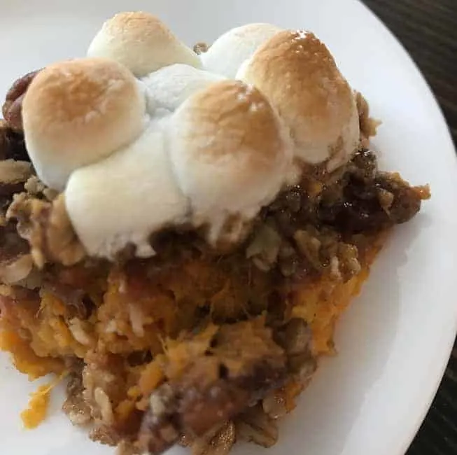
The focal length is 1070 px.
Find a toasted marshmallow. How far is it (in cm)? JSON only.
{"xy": [228, 153], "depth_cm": 25.2}
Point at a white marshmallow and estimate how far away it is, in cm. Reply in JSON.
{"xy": [126, 198], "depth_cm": 25.0}
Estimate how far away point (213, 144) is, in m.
0.252
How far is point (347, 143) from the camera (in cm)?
27.9
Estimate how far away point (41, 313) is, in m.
0.278
